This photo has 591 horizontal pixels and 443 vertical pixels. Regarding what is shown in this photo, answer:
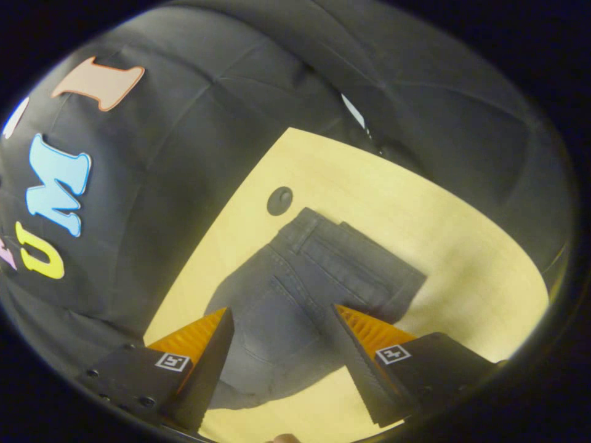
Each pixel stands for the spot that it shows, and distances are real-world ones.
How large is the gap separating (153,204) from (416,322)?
0.627 meters

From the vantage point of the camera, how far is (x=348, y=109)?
0.534 metres

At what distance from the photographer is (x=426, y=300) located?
13.9 centimetres

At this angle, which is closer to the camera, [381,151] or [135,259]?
[135,259]

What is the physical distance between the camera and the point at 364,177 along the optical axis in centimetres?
24.7

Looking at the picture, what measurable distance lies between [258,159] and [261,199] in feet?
0.799

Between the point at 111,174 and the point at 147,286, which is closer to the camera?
the point at 111,174

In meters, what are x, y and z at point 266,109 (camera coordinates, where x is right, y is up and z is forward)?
(-0.073, 0.357, 0.466)

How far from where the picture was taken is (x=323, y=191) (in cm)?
28.2

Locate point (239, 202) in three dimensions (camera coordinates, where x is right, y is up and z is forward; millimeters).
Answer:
(-123, 48, 423)

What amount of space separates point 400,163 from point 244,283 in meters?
0.637

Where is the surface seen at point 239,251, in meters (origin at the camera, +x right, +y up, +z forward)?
(-0.103, -0.062, 0.347)

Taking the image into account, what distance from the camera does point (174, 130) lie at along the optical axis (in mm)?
380

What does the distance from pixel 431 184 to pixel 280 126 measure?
1.549 ft

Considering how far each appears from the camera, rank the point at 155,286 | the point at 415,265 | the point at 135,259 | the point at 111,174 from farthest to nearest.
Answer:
the point at 155,286
the point at 135,259
the point at 111,174
the point at 415,265

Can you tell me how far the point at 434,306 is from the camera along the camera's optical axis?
0.132m

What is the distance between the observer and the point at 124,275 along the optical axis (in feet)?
1.652

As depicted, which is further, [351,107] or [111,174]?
[351,107]

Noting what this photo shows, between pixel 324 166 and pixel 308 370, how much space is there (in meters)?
0.321

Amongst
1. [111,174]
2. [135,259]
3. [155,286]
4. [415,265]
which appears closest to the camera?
[415,265]

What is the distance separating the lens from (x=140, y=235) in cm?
47.2

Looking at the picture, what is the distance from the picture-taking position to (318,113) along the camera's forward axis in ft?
1.718

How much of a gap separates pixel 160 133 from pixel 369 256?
536 millimetres
